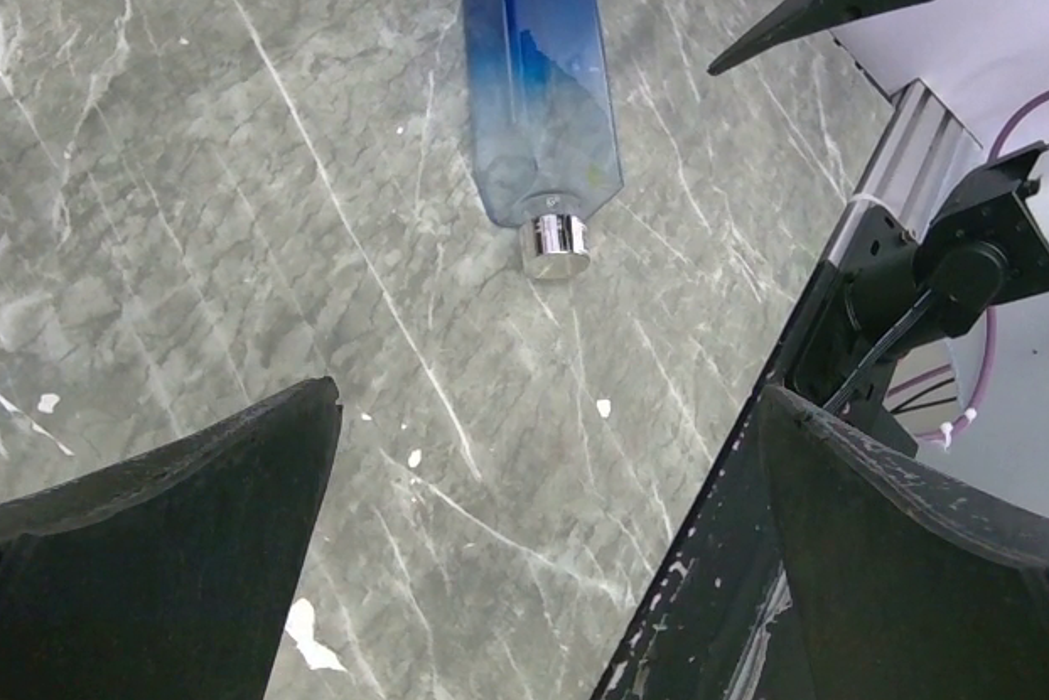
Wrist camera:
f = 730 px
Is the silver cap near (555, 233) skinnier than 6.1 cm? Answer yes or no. Yes
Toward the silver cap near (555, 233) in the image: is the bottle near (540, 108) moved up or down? Down
